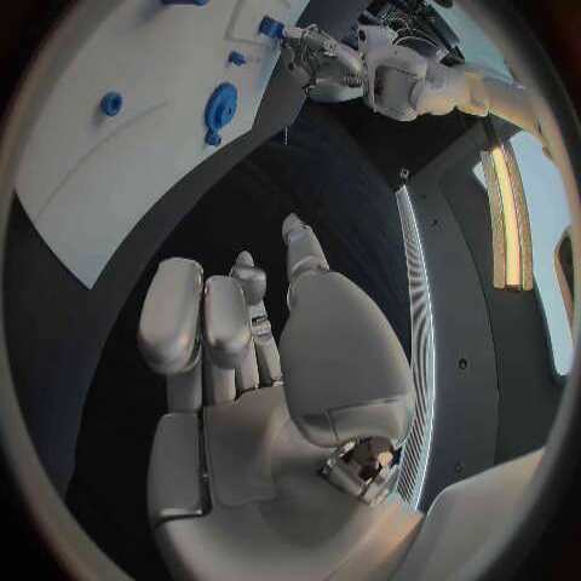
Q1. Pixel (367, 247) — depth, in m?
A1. 1.174m

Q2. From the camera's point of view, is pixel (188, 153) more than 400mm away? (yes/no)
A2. no

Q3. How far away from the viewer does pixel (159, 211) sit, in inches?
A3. 7.7in

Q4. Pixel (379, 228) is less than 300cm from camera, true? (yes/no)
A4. yes

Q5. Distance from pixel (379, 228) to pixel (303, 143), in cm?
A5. 95.3cm

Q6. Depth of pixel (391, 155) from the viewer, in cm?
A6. 205.8cm

